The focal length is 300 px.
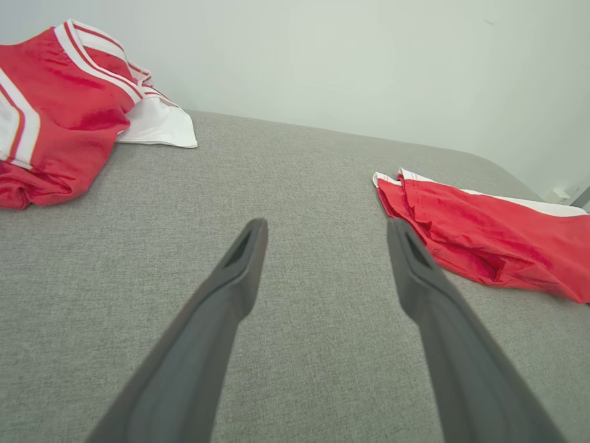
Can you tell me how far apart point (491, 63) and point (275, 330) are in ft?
2.50

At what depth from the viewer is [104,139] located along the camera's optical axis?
0.26 metres

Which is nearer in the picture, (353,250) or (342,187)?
(353,250)

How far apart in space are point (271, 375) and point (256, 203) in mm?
147

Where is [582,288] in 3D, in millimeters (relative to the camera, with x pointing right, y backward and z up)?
(301, -284, -71)

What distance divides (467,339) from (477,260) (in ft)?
0.89

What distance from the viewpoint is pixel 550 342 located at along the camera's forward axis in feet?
0.87

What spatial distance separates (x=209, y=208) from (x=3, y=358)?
0.15 metres

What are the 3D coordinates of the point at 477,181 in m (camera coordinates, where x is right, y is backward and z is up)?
(0.306, -0.475, 0.067)

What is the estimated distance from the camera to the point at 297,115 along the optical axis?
0.62 metres

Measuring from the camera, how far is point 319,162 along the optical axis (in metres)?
0.37

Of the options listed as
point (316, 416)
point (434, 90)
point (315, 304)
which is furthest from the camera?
point (434, 90)

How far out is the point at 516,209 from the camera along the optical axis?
13.57 inches

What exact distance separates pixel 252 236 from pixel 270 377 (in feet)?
0.43

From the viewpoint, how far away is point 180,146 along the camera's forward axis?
0.31 metres

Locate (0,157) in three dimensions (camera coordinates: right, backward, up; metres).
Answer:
(-0.195, -0.202, 0.043)

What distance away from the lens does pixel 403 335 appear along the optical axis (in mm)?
226

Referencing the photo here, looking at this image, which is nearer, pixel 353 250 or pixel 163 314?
pixel 163 314

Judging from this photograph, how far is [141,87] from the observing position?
0.35 meters

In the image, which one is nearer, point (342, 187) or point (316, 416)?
point (316, 416)

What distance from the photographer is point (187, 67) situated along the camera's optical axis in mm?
510

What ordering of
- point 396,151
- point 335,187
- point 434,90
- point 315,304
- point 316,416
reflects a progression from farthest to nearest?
point 434,90, point 396,151, point 335,187, point 315,304, point 316,416

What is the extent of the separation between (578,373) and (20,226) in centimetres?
47.5
